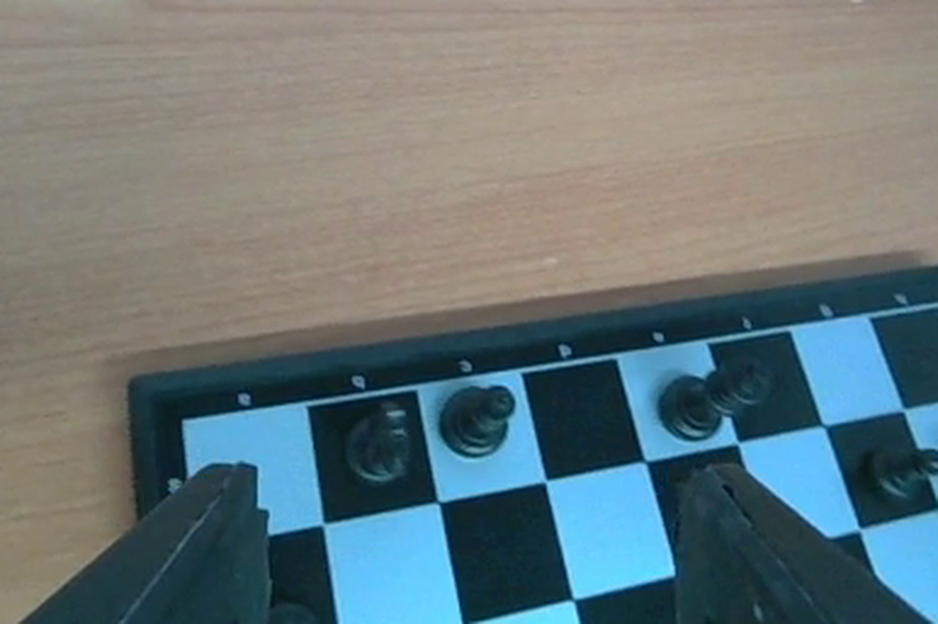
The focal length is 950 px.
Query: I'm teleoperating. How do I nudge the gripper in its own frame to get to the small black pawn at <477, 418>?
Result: right by 1 mm, down by 97 mm, forward by 138 mm
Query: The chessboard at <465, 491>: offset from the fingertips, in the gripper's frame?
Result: left by 2 mm, down by 115 mm, forward by 129 mm
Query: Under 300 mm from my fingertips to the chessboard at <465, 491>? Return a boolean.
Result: true
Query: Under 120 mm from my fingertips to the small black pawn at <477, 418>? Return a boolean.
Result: false
